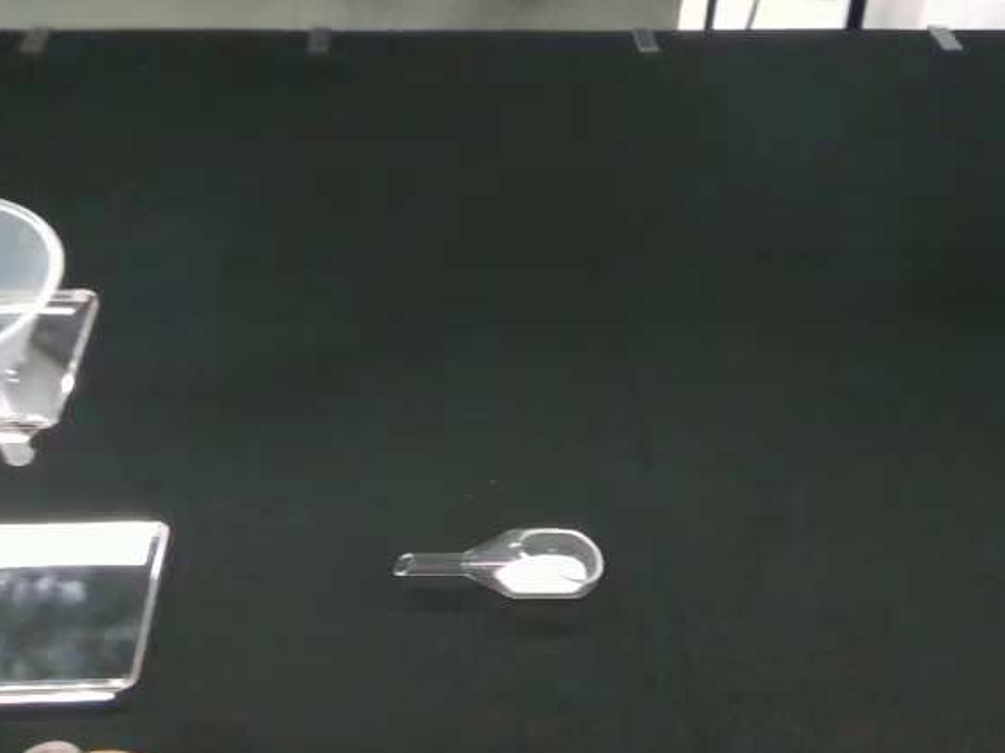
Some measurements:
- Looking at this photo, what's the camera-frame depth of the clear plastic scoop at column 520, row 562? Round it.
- 57 cm
